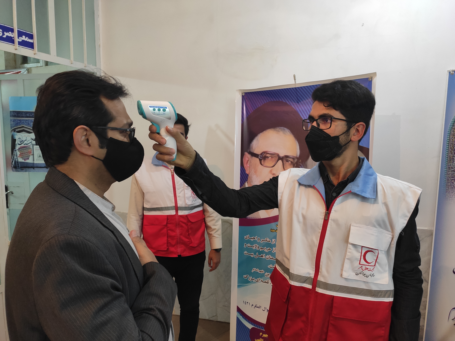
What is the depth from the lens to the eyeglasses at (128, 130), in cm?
79.3
